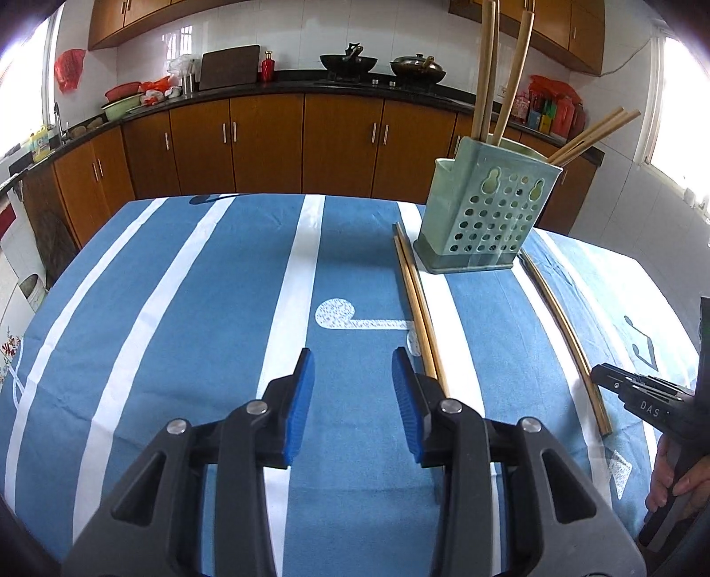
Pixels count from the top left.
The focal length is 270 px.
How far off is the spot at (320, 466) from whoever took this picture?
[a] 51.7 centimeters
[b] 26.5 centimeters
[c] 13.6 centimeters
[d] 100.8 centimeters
c

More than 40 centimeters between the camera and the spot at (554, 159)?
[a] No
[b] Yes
a

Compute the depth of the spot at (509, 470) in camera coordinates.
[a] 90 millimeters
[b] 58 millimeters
b

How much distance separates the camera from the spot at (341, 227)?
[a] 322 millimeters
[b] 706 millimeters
a

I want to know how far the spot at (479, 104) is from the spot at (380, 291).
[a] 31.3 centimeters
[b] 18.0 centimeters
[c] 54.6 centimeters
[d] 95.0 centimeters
b

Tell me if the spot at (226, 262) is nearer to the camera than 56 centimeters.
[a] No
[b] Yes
b

